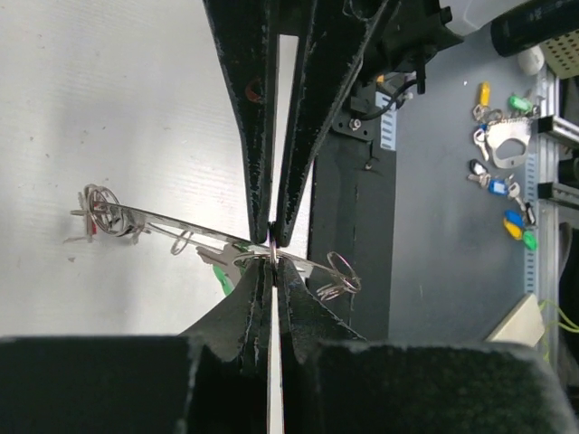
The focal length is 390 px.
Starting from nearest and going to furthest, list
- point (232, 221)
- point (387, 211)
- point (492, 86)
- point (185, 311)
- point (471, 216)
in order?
point (185, 311) < point (232, 221) < point (387, 211) < point (471, 216) < point (492, 86)

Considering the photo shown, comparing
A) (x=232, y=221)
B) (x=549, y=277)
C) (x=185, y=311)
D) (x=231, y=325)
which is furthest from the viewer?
(x=549, y=277)

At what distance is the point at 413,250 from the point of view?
21.27 inches

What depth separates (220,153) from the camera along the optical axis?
0.39 metres

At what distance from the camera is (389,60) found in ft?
1.41

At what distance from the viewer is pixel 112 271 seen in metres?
0.33

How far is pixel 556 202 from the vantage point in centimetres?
75.0

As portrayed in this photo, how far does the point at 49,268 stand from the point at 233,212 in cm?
16.9

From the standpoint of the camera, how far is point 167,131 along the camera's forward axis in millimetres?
365

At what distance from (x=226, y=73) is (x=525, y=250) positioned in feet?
2.43

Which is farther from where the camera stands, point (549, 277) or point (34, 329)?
point (549, 277)

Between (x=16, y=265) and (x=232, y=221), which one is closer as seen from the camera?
(x=16, y=265)

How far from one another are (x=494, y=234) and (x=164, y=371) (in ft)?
2.32

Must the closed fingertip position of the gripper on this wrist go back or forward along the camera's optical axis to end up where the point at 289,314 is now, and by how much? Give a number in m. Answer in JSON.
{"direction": "back", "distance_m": 0.059}

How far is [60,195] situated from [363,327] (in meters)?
0.36

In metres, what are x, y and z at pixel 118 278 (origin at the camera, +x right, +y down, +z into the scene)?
(-0.148, 0.054, 0.335)

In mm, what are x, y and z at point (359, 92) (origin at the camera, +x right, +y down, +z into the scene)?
(86, -153, 488)

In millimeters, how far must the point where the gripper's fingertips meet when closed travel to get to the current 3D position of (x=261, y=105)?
65

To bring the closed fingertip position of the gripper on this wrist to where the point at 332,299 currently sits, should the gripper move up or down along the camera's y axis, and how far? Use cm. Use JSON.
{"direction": "down", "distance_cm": 7.7}

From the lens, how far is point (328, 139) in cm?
46.9

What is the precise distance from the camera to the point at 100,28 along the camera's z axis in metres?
0.34

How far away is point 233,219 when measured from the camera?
39.7cm

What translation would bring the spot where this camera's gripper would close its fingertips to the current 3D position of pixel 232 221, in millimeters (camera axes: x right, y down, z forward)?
(-53, -15, 246)

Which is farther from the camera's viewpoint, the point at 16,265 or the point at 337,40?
the point at 16,265

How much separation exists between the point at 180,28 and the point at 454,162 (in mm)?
432

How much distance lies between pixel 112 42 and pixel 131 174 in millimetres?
117

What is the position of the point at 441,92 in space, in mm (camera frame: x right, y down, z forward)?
(227, -186, 593)
